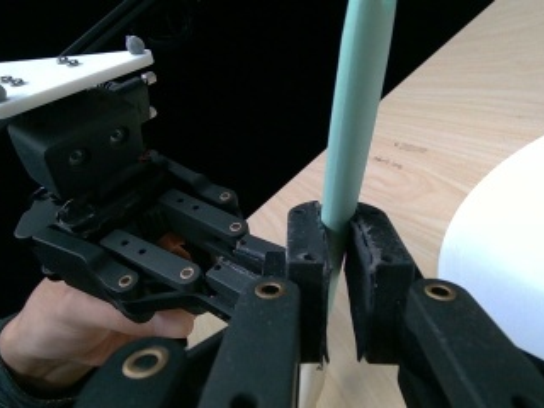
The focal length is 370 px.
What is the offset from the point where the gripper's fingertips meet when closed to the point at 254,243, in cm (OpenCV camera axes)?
(-2.3, 1.0, 3.9)

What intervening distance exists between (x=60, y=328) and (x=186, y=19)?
874 mm

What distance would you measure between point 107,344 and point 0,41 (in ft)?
2.93

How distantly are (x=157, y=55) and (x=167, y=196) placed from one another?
84.4cm

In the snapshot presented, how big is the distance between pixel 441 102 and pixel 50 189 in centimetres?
35.5

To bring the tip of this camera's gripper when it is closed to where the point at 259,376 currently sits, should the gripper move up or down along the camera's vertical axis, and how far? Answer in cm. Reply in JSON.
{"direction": "down", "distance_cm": 1.7}

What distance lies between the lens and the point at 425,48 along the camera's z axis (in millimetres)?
1076

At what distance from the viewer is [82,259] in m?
0.15

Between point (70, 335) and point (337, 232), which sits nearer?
point (337, 232)

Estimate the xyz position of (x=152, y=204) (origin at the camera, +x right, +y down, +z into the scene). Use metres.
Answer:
(-0.057, 0.000, 0.181)

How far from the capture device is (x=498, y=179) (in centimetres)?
23.2

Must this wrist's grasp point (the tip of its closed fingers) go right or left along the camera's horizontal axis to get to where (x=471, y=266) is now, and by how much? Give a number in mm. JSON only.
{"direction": "right", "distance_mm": 96}

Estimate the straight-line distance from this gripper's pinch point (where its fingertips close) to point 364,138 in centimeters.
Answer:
3.7

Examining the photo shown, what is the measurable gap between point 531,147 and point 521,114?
0.06m

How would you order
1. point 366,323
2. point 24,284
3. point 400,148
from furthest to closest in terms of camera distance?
1. point 24,284
2. point 400,148
3. point 366,323

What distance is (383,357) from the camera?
0.251ft

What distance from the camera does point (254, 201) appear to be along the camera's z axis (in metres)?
1.11

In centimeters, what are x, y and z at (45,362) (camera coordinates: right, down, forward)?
(-13.3, 9.4, 22.5)

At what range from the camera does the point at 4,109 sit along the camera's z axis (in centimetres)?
13.2

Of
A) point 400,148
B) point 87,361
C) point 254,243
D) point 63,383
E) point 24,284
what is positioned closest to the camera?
point 254,243

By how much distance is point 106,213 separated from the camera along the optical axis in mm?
167

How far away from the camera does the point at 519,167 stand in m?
0.23

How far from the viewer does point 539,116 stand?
264 millimetres

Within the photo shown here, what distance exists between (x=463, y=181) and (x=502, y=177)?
3.7 centimetres

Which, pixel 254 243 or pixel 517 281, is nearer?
pixel 254 243

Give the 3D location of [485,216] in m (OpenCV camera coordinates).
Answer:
(0.131, 0.008, 0.218)

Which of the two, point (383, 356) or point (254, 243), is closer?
point (383, 356)
